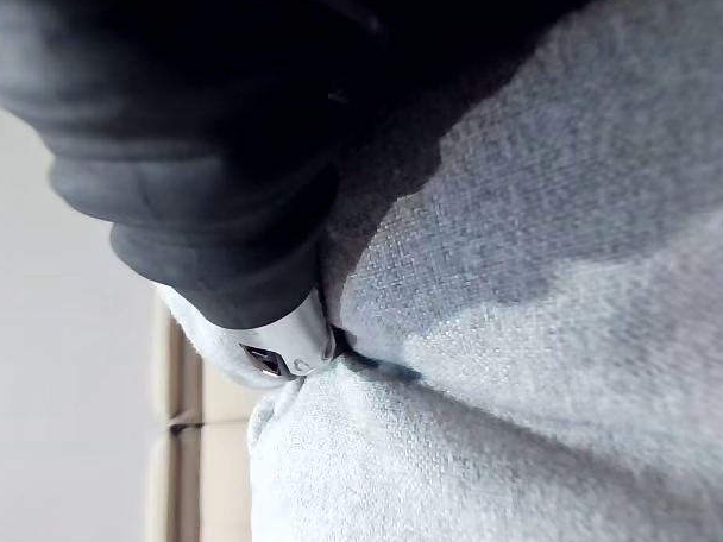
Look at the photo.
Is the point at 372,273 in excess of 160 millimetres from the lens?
no
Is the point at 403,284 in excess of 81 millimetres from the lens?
no
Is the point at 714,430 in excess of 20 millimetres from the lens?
yes
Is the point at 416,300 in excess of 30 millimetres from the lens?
yes
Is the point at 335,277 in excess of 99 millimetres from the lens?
no
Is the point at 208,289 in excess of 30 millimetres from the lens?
yes
